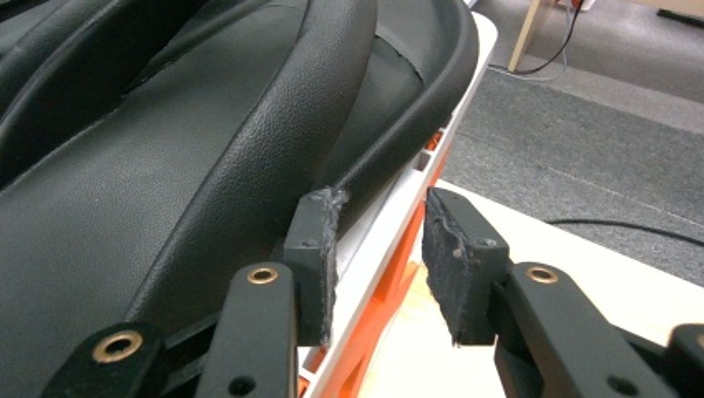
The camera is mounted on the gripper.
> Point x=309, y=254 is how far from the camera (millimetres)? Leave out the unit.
71
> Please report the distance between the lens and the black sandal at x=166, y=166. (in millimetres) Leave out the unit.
154
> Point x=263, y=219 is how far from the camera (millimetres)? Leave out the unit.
106
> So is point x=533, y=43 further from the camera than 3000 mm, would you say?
No
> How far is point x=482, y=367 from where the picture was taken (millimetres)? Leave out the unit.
258
